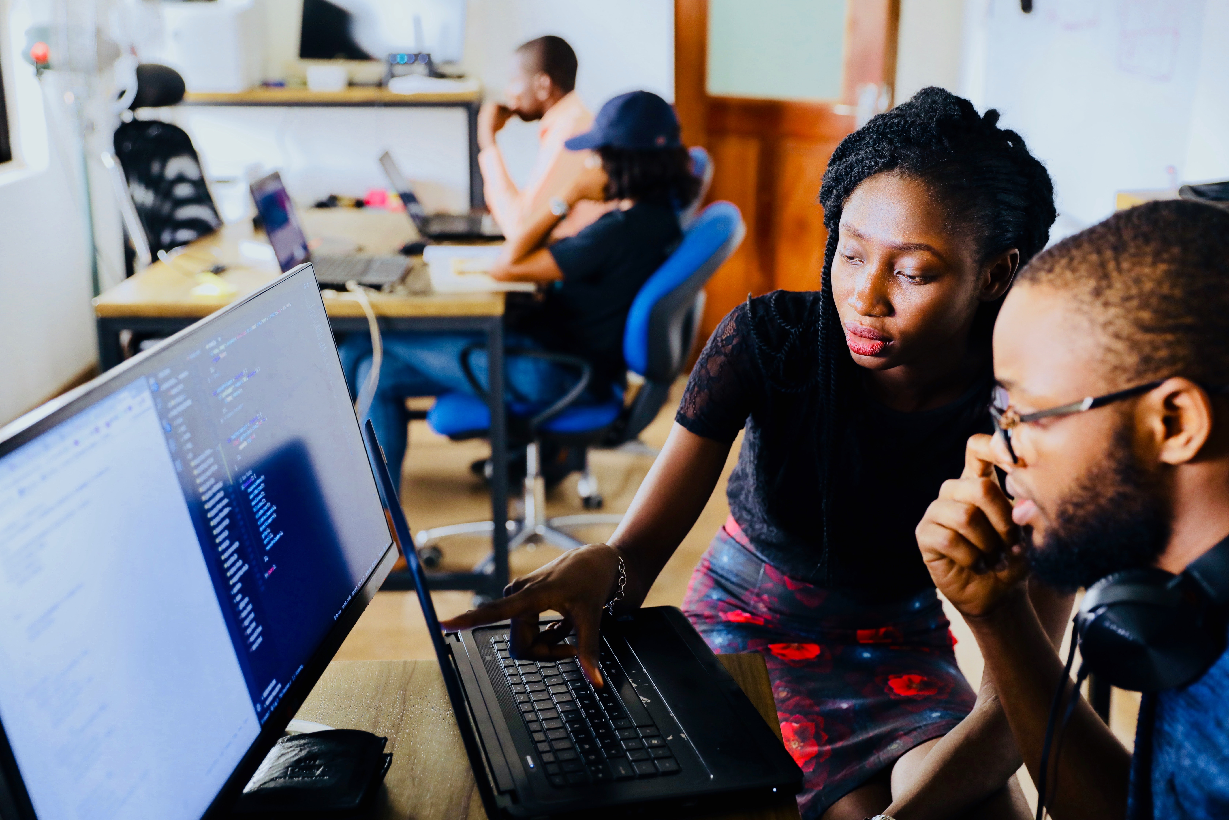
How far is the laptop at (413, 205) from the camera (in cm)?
305.5
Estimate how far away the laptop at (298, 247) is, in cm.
237.5
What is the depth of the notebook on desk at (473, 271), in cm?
233.8
